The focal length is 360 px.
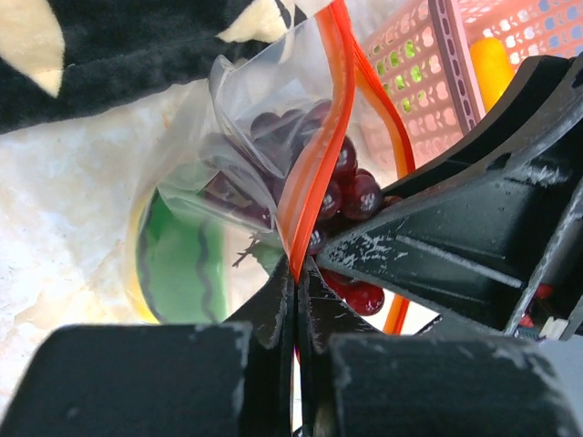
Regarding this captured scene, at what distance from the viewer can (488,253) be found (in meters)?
0.136

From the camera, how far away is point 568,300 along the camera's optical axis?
0.415 feet

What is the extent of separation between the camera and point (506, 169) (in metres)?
0.115

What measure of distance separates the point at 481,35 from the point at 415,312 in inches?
15.35

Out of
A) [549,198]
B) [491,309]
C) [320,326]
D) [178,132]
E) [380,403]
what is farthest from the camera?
[178,132]

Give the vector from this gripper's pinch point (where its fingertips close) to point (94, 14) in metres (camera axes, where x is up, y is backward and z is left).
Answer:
(0.143, -0.063, 0.123)

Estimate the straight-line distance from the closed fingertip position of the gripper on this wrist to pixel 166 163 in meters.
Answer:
0.232

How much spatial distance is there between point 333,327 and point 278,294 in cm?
2.6

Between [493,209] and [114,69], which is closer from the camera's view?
[493,209]

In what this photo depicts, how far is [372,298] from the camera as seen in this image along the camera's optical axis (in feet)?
0.509

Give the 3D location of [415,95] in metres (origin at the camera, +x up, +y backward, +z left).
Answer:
(0.113, -0.322, -0.109)

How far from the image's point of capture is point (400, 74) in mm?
332

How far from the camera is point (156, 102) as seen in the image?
0.332m

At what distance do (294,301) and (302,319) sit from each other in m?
0.020

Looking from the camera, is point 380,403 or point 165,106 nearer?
point 380,403

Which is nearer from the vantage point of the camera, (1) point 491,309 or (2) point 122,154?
(1) point 491,309

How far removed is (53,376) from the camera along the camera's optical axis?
0.032 m

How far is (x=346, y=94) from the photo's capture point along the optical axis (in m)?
0.137

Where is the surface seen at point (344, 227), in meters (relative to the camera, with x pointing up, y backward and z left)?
(-0.003, -0.148, -0.020)

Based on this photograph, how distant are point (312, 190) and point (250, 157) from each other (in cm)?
6.1

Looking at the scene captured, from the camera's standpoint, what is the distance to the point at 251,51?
31.2 cm

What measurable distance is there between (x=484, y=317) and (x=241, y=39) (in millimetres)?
267

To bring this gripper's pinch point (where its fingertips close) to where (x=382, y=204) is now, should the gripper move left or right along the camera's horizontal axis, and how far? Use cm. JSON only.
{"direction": "right", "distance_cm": 3.4}

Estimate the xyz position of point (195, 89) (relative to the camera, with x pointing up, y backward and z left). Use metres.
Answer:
(0.127, -0.347, 0.099)

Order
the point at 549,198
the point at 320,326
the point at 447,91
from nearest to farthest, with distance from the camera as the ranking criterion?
the point at 320,326 → the point at 549,198 → the point at 447,91

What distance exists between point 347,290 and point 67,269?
0.264m

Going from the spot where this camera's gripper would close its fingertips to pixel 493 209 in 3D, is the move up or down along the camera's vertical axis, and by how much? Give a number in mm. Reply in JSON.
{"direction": "up", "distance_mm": 22}
